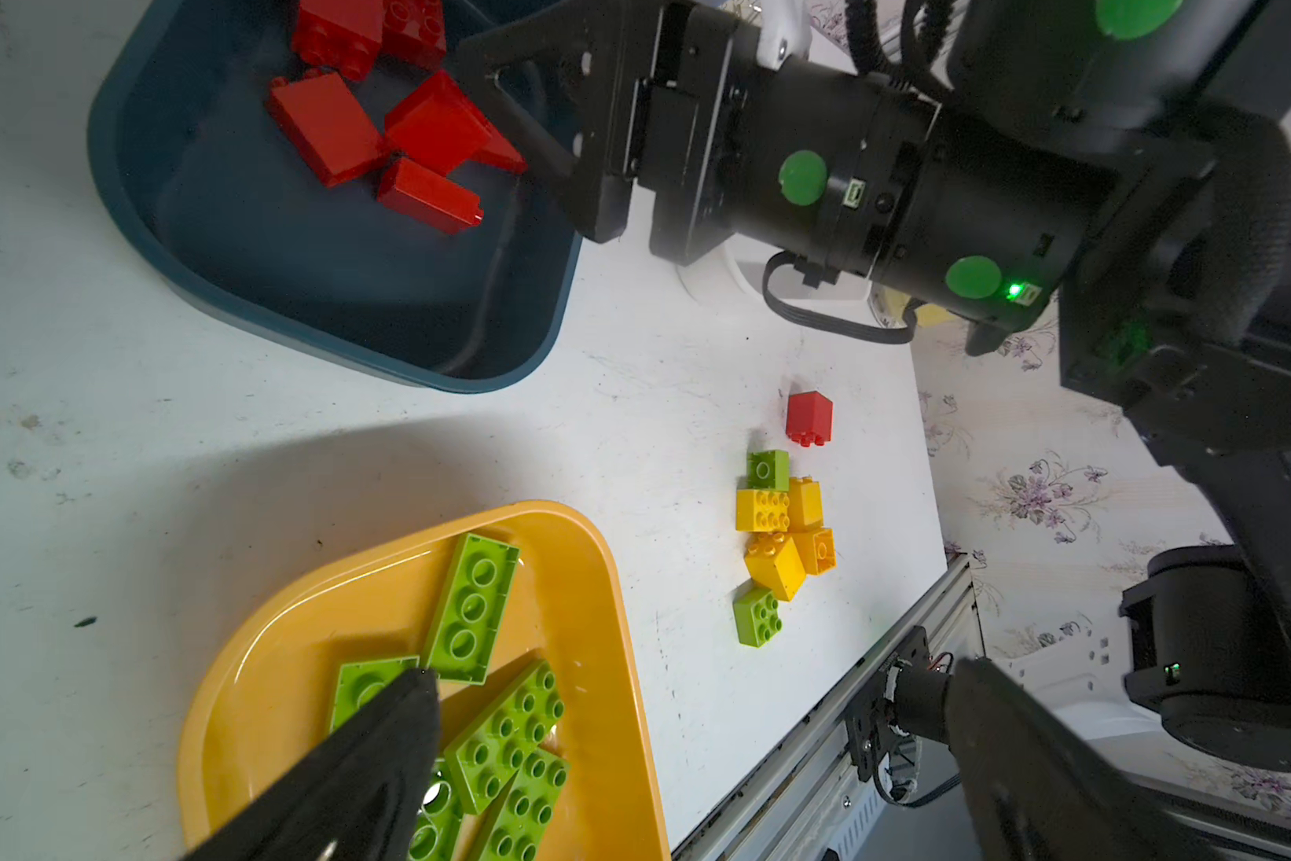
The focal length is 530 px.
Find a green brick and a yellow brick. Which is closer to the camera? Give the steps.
Green brick: pixel (482, 568), depth ≈ 27.9 cm
Yellow brick: pixel (775, 568), depth ≈ 42.9 cm
Compare the depths: 27.9 < 42.9
Answer: green brick
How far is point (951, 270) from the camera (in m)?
0.16
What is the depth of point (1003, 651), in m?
0.83
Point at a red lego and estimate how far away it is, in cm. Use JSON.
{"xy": [340, 5], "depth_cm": 24.1}
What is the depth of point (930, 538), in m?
0.74
